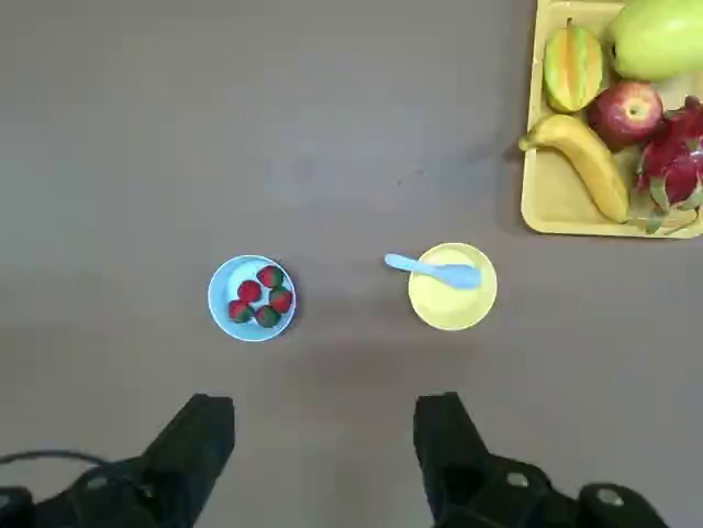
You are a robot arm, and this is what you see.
**Question:** Report the depth value at the yellow rectangular tray seen at column 538, row 197. Answer in inches. Round it. Tell me briefly.
**Answer:** Somewhere near 24 inches.

**Question:** Report the depth value at the yellow bowl seen at column 453, row 287. Answer in inches. Round it. Tell me briefly.
**Answer:** Somewhere near 24 inches.

**Question:** Report the depth value at the blue bowl seen at column 252, row 298. Answer in inches. Round it. Tell me briefly.
**Answer:** Somewhere near 23 inches.

**Question:** Report the depth value at the pale blue spoon seen at column 434, row 268. Answer in inches. Round it. Tell me briefly.
**Answer:** Somewhere near 23 inches.

**Question:** Report the depth value at the surface at column 70, row 263. Answer in inches. Round it. Tell me briefly.
**Answer:** Somewhere near 24 inches.

**Question:** Report the depth value at the surface at column 564, row 91. Answer in inches. Round it. Tell me briefly.
**Answer:** Somewhere near 21 inches.

**Question:** Guess how far the surface at column 623, row 193 is from the lens. Answer in inches. Round it. Tell me briefly.
**Answer:** Somewhere near 22 inches.

